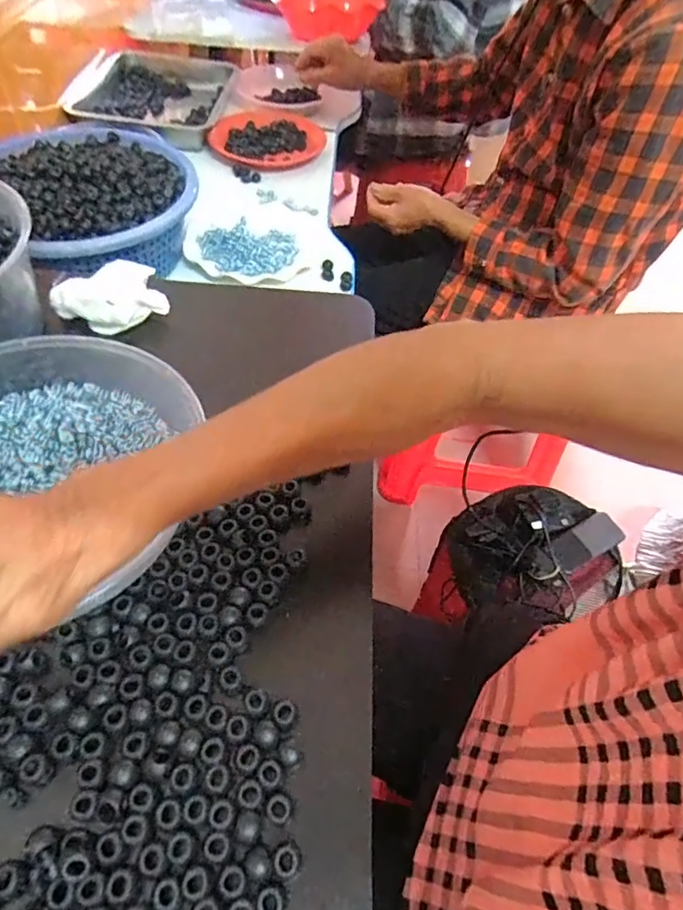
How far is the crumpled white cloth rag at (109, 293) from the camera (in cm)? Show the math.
Endpoints: (53, 309), (155, 270)
Actual size ≈ 9.8 cm
Size in the image = √((155 − 53)² + (309 − 270)²) = 109 px
Focal length ≈ 540 px
Distance = focal length × actual size / size in the image = 540 × 9.8 / 109 = 48.6 cm
